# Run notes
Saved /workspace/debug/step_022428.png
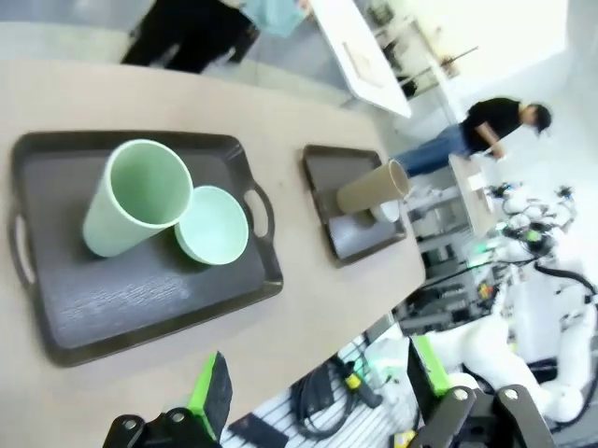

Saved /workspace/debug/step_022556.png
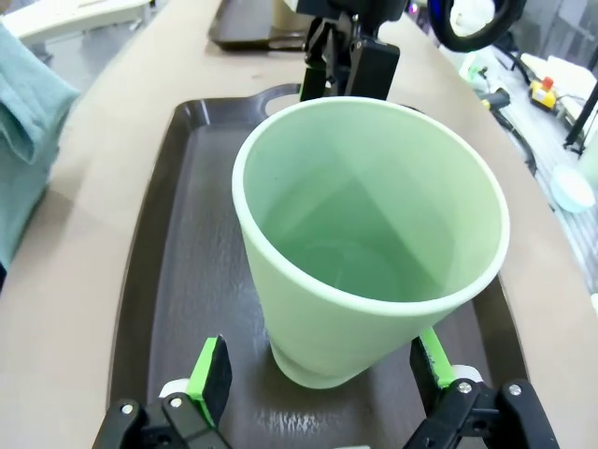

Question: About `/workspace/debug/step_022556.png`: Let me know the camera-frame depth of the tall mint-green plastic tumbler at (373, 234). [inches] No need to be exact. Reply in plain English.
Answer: The tall mint-green plastic tumbler at (373, 234) sits about 6 inches away.

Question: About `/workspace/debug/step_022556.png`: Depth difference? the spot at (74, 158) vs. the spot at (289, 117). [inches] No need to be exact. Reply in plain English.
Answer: About 9 inches further away.

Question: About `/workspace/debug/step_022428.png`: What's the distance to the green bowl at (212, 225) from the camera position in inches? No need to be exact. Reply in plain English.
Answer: It's about 18 inches away.

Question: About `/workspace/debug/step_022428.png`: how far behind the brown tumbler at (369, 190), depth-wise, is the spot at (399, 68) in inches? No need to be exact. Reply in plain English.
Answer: I'd say 124 inches.

